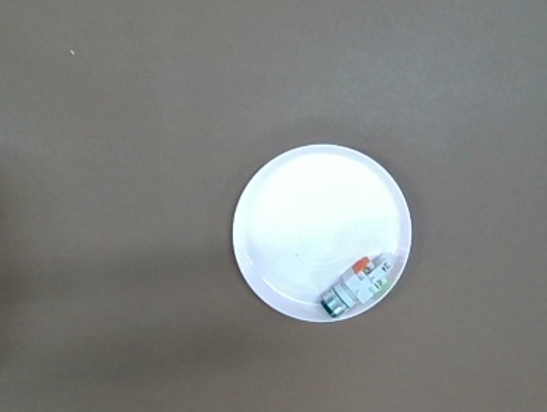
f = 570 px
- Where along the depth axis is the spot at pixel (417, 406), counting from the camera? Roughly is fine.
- 61 centimeters
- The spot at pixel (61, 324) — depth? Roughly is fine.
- 62 centimeters
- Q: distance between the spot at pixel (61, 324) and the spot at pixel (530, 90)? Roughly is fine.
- 55 centimeters
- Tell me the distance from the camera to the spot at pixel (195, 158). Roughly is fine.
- 60 centimeters
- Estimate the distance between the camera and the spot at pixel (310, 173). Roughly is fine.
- 60 centimeters
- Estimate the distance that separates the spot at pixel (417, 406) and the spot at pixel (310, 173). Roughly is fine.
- 28 centimeters
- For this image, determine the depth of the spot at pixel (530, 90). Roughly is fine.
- 58 centimeters
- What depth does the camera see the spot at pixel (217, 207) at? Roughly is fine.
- 61 centimeters
